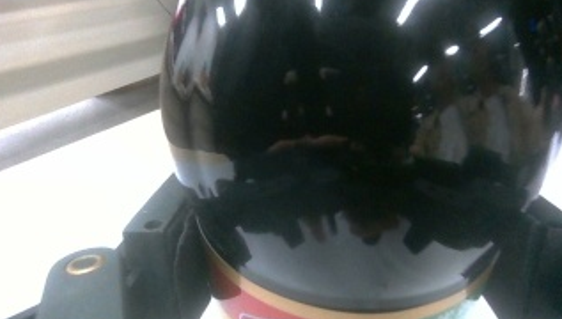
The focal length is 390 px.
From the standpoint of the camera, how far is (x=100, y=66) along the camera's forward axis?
1454mm

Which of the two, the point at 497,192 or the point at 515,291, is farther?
the point at 515,291

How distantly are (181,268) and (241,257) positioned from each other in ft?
0.056

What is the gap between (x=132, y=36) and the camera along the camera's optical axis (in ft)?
4.967

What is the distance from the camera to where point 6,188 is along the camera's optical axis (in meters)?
0.327

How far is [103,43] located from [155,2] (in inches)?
10.62

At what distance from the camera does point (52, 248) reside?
9.66 inches

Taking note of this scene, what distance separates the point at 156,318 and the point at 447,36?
0.221 feet

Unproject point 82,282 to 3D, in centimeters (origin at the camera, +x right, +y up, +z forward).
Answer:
(-3.1, -1.9, 6.2)

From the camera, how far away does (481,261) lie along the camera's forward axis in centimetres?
6.0

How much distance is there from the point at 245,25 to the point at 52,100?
1.538 m

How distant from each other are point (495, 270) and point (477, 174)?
1.59 inches

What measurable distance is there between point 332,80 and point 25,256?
26.3 cm

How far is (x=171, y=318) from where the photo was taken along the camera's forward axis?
0.236ft

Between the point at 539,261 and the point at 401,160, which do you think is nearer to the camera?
the point at 401,160

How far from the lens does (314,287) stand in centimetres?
6.0

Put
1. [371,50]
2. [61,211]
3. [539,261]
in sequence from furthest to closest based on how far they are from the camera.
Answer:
1. [61,211]
2. [539,261]
3. [371,50]

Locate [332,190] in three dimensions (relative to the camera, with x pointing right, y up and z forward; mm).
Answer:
(7, -4, 50)

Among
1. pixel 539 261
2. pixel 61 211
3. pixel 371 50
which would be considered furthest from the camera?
pixel 61 211

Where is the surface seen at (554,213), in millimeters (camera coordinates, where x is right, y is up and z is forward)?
(52, -10, 70)

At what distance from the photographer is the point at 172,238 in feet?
0.238

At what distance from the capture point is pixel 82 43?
1371mm

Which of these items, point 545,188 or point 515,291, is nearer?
point 515,291
